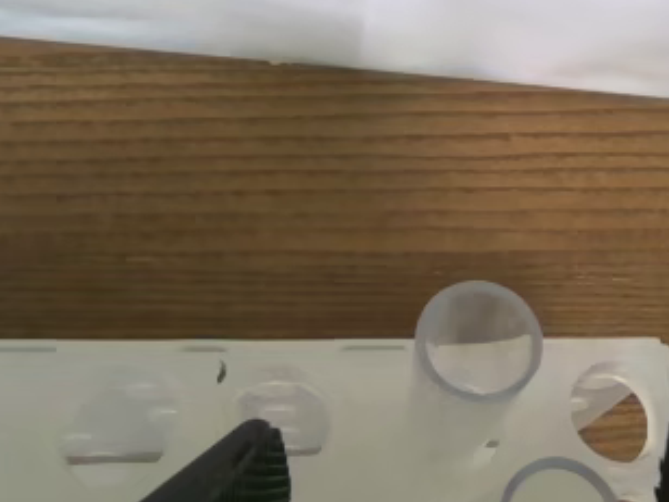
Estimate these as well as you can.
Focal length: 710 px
the spot at 494,274 distance from viewpoint (centimetres) ... 24
the spot at 131,457 distance from viewpoint (centimetres) ... 12
the spot at 526,31 distance from viewpoint (centimetres) ... 25
the spot at 637,285 distance from viewpoint (centimetres) ... 24
the spot at 620,72 distance from viewpoint (centimetres) ... 27
